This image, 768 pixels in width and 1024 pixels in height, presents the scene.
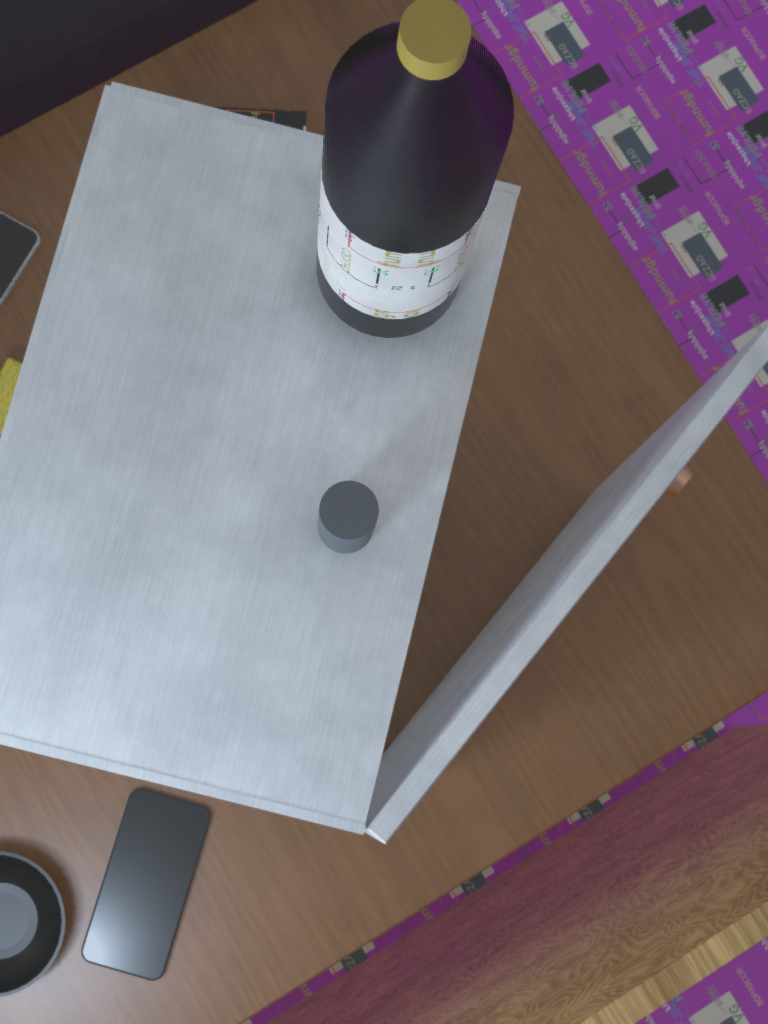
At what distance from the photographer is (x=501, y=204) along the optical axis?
38.77 inches

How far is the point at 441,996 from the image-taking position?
5.026 feet

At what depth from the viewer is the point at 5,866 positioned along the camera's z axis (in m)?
1.443

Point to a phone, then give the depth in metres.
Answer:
[146,884], 1.458 metres

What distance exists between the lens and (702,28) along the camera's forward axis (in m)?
2.357

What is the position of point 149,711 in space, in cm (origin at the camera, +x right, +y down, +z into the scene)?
(-13.4, 11.4, 92.0)

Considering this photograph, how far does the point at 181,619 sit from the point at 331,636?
87 millimetres

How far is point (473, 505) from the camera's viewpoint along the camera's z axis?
60.76 inches

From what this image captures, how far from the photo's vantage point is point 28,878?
56.94 inches

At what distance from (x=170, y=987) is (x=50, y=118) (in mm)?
839

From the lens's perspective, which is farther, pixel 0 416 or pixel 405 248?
pixel 0 416

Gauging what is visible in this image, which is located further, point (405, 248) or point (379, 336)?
point (379, 336)

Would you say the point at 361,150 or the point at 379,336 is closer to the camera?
the point at 361,150

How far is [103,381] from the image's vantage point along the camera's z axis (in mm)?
951

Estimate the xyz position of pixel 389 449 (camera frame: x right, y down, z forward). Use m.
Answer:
(0.003, -0.037, 0.955)

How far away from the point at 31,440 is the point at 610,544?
347mm

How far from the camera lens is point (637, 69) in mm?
2340

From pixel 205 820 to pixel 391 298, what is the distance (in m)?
0.726
